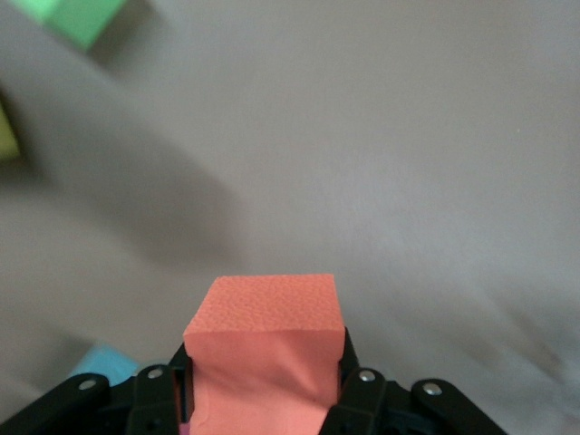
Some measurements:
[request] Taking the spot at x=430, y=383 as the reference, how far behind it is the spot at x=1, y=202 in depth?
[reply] by 158 millimeters
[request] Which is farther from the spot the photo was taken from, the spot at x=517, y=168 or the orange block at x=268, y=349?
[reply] I'd go with the spot at x=517, y=168.
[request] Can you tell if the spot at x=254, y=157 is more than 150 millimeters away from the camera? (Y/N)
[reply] Y.
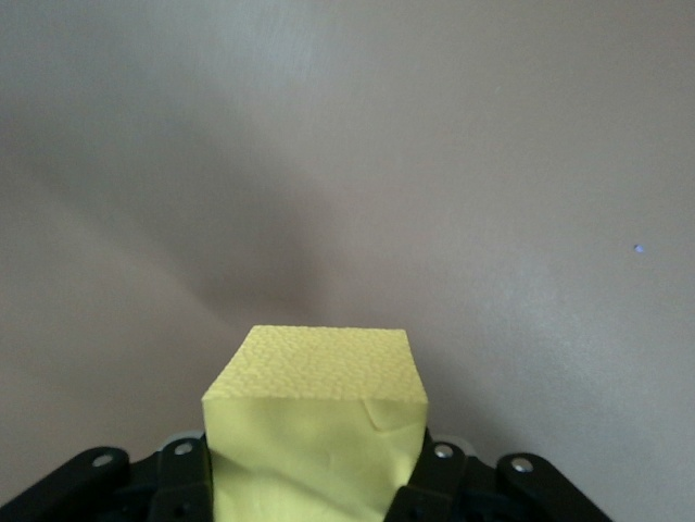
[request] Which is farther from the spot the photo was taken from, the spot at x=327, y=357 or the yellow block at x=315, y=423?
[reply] I'd go with the spot at x=327, y=357.
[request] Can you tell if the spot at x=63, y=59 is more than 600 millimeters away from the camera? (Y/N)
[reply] N.
